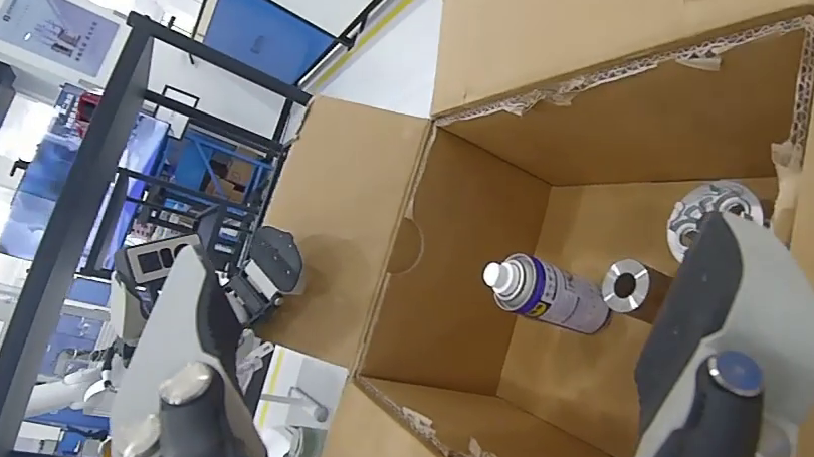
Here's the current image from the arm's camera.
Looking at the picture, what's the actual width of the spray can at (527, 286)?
39 millimeters

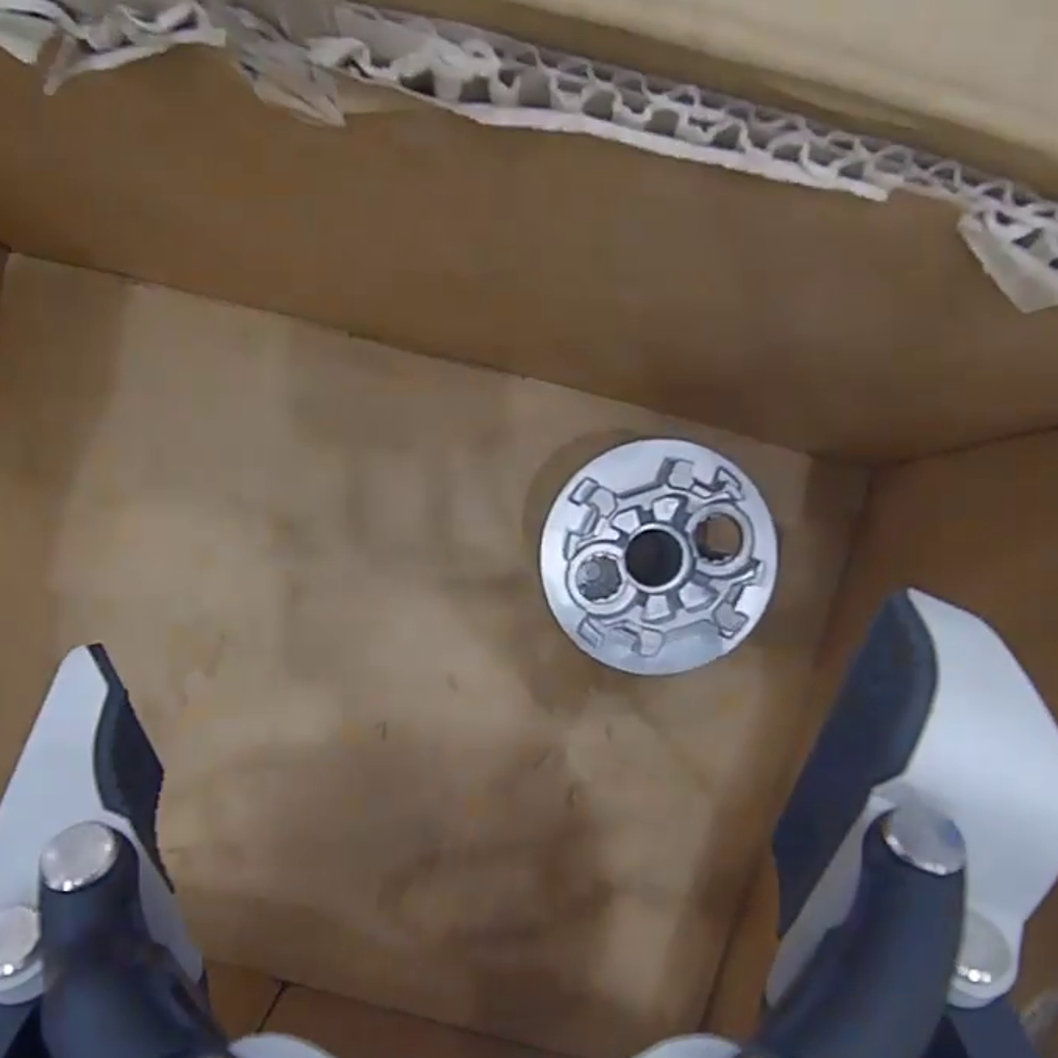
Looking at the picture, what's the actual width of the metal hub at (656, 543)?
58 millimeters

